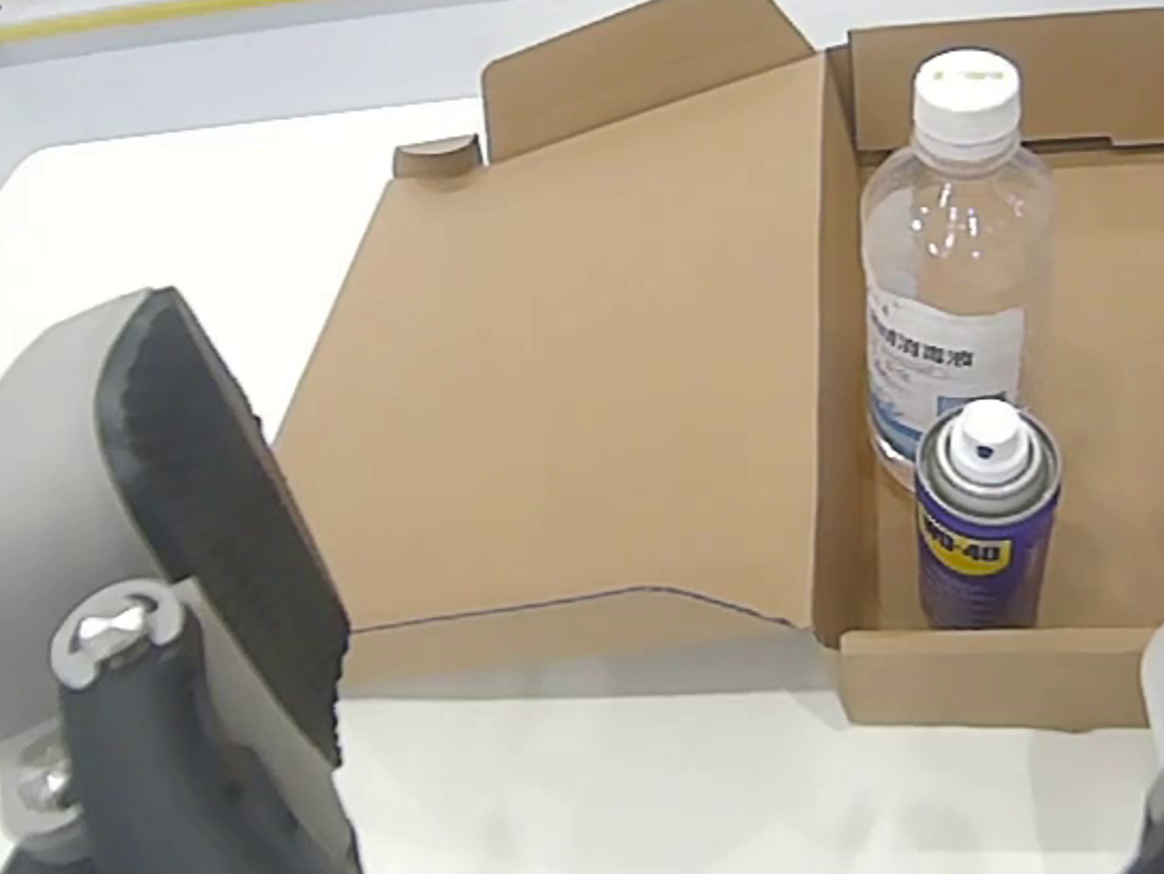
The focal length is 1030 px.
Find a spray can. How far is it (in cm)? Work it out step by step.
Location: (989, 498)
Edges: (917, 514), (1056, 514)
Size in pixels = 1056 - 917 = 139 px
Actual size ≈ 4.1 cm
Distance = focal length * actual size / size in pixels = 1030 * 4.1 / 139 = 30.4 cm
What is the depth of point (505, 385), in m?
0.447
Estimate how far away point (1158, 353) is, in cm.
43.7
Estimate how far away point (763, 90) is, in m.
0.509
